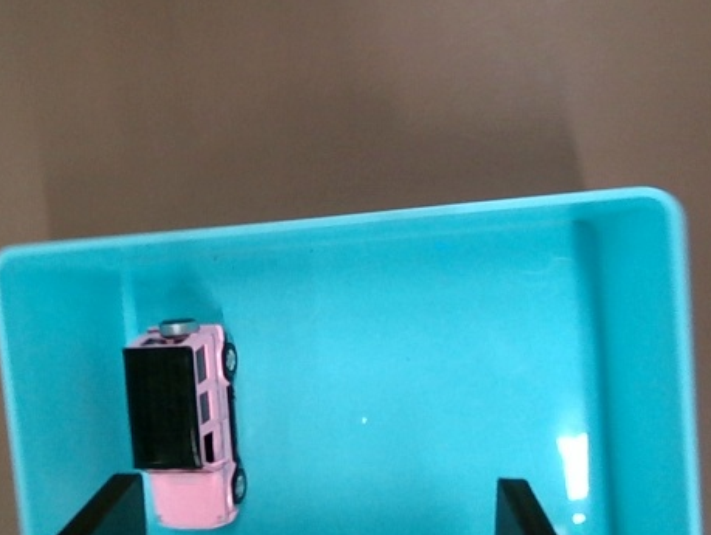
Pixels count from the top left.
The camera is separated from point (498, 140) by 34 centimeters.
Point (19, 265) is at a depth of 29 centimeters.
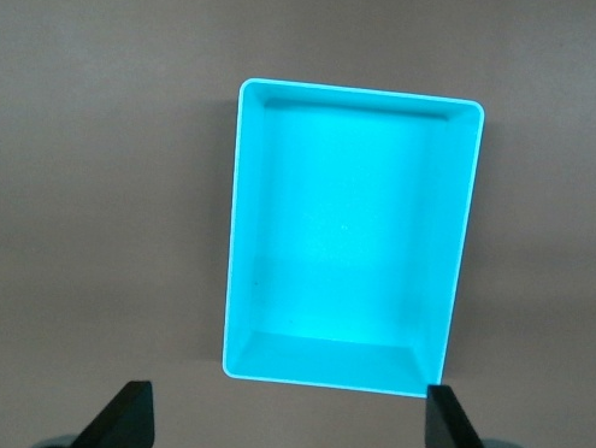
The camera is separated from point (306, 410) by 62 centimeters.
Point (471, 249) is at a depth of 56 centimeters.
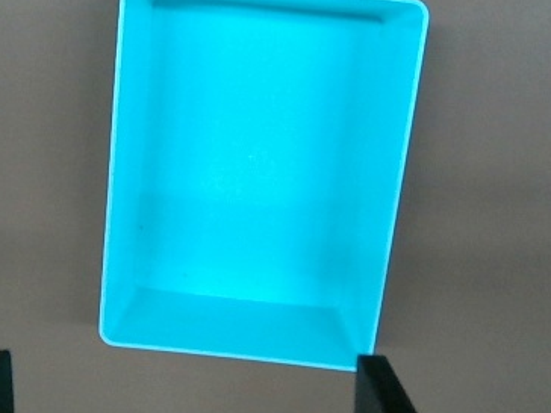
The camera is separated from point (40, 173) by 57 centimeters.
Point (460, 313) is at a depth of 63 centimeters.
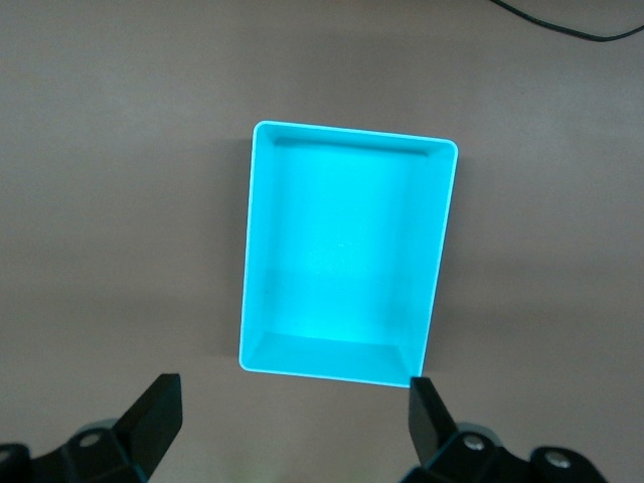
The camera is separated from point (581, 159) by 54 centimeters.
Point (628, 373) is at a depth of 60 centimeters.
